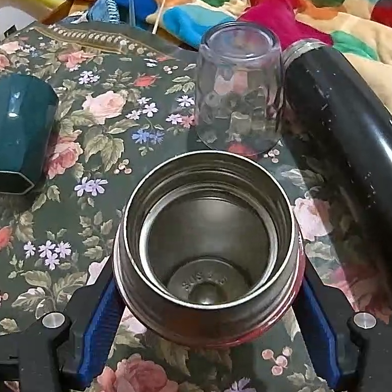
1. The red steel flask at x=207, y=247: how wide? Measure in inches. No need to be exact. Leave out the unit.
2
2. Seen from the camera, which is farther off, the black flask at x=371, y=172 or the red steel flask at x=207, y=247?
black flask
3. Find the real distance, not the image one, between the red steel flask at x=207, y=247 and the black flask at x=371, y=172. Measure in inches. No need to be exact. Leave out the unit.
5
